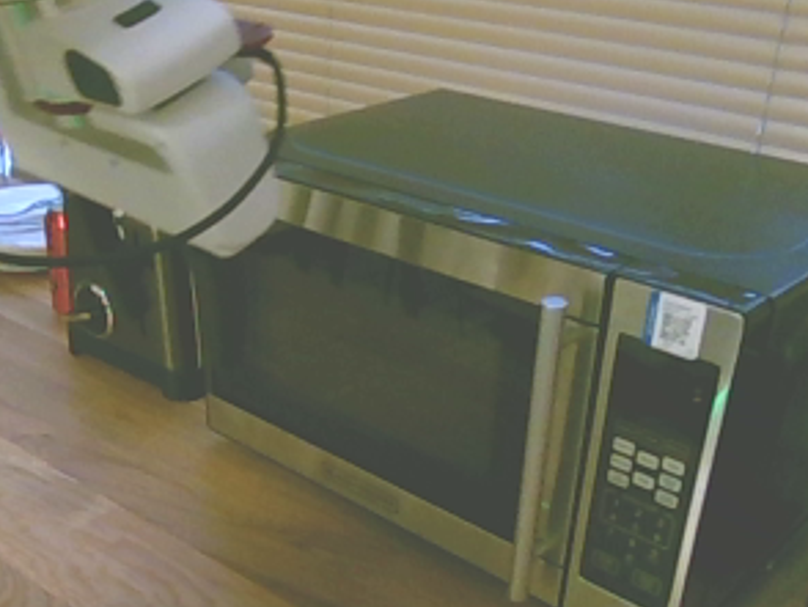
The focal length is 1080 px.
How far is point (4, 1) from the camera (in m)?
0.464
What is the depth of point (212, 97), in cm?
47.2
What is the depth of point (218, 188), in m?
0.479
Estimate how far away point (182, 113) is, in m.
0.466
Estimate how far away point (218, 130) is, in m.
0.472
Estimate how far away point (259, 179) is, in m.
0.494
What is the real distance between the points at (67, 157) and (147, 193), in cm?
6.9
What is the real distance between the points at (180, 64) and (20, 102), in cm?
15.5
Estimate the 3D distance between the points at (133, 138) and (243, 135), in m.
0.058
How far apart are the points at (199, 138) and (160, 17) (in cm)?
5.4
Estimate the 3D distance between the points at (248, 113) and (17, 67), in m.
0.106
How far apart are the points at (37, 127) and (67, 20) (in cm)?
11.4
